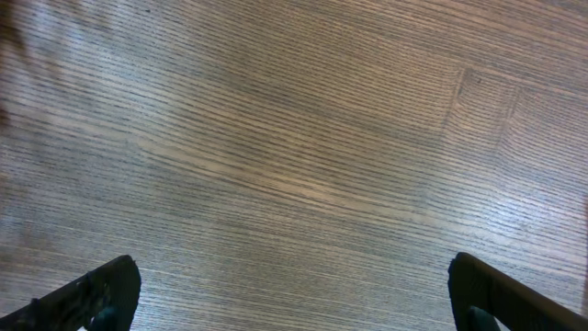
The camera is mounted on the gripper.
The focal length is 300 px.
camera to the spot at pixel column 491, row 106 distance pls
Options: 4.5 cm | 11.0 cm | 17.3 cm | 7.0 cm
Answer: 17.3 cm
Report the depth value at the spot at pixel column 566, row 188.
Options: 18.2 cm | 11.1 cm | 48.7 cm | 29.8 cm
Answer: 18.2 cm
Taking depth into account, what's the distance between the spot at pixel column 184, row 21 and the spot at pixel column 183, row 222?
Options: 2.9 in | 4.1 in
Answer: 4.1 in
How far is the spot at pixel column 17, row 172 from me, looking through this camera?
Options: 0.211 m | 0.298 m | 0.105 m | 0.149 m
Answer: 0.149 m
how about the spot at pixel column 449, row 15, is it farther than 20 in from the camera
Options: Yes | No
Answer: No
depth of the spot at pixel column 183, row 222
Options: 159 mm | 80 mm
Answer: 159 mm
